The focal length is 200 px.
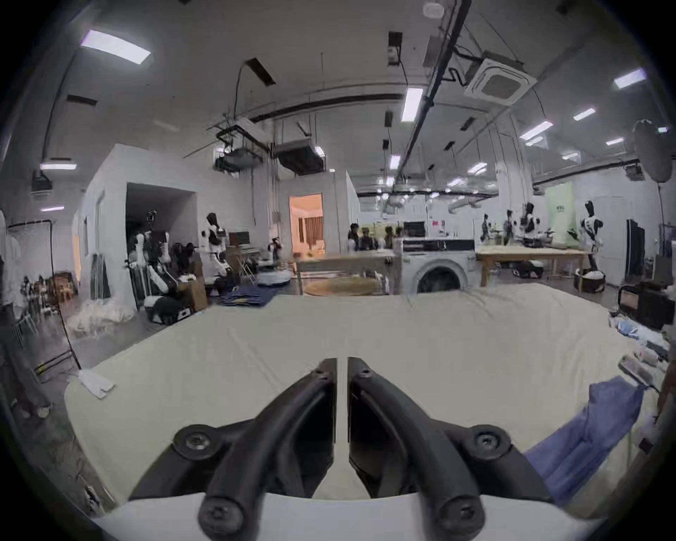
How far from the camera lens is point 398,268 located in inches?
57.73

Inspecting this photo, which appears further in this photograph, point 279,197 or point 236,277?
point 279,197

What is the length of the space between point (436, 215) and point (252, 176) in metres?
7.07

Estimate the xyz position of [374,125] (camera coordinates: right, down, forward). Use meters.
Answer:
(1.383, -5.551, 6.301)

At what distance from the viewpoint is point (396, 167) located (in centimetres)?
667.8

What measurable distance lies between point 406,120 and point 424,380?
487.0cm

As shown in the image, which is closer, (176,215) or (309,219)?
(176,215)

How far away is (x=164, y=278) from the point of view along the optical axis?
2037 millimetres

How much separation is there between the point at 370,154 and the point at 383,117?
7.452 ft

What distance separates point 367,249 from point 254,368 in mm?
2497

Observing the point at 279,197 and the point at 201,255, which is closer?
the point at 201,255

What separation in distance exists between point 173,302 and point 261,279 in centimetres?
191.1

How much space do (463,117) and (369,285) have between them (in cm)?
773.6

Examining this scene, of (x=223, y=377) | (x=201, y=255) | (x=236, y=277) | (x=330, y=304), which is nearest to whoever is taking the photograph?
(x=223, y=377)

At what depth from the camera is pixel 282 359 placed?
1.559 ft

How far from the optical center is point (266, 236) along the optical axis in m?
5.90

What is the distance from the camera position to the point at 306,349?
528mm

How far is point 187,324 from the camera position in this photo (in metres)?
0.66

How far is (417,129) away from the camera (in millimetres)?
4142

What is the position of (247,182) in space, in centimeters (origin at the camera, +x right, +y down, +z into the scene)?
(-294.9, -288.4, 568.3)

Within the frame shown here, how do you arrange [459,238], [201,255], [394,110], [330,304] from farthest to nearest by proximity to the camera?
[394,110] > [201,255] > [459,238] > [330,304]

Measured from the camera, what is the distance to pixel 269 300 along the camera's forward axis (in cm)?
99.2

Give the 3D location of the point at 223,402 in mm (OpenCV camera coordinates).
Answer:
(-228, 261, 301)
